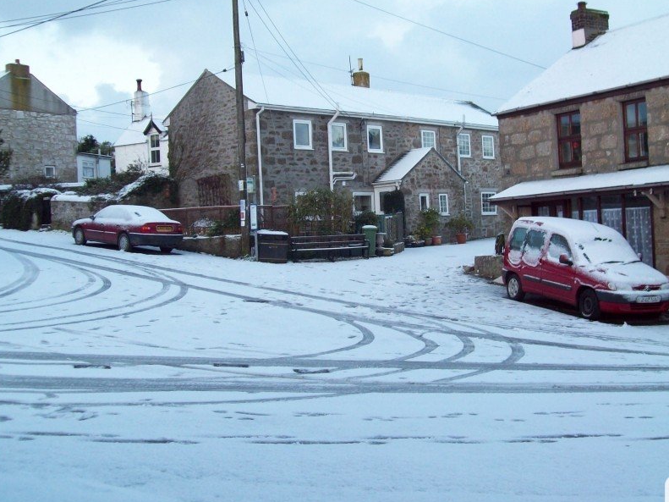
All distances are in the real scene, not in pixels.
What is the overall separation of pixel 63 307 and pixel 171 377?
6.21 m

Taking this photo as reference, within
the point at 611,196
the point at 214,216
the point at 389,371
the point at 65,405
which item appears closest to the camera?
the point at 65,405

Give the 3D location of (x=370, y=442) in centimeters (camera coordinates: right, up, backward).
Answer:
(28, -151, -583)

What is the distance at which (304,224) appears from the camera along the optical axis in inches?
982

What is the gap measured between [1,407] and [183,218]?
20.9 m

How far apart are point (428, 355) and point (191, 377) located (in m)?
3.56

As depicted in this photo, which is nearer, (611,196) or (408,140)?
(611,196)

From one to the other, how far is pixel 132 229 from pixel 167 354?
49.0 feet

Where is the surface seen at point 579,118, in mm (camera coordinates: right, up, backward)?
(6639, 3571, -19551)

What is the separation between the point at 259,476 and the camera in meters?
4.99

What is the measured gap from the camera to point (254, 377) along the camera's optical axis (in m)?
8.49

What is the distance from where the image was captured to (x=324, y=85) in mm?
35518

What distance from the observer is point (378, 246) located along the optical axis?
26.7 meters

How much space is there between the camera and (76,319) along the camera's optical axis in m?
12.5

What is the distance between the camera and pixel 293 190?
30552 mm

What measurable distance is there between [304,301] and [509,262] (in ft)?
17.2

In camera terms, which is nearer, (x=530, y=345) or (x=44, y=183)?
(x=530, y=345)

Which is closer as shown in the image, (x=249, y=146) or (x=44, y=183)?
(x=249, y=146)

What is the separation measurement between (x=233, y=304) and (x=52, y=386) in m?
7.08

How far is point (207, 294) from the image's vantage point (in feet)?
52.6

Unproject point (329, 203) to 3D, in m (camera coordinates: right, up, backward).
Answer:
(-0.17, 1.63, -25.18)

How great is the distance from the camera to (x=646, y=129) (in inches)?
710

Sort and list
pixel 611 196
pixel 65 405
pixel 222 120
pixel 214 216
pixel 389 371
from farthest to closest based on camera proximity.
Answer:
pixel 222 120 → pixel 214 216 → pixel 611 196 → pixel 389 371 → pixel 65 405
